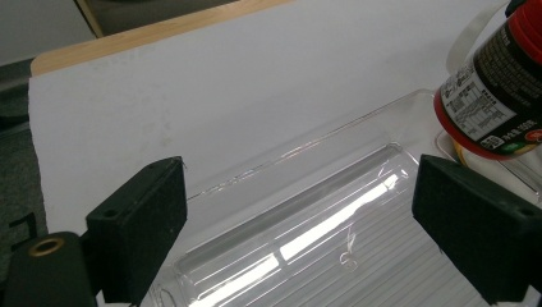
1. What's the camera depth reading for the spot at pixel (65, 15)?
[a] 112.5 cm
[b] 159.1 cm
a
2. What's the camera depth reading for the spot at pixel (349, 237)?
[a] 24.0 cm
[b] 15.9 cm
a
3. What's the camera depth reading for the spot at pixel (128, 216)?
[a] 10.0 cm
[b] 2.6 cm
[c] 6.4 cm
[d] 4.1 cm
c
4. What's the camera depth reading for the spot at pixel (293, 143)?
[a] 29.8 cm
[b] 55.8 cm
a
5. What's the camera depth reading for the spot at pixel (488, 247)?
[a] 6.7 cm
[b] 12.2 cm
a
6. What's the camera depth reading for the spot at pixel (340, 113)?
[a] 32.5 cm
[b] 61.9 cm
a
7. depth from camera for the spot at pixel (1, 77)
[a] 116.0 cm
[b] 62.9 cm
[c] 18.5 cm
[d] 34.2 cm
a
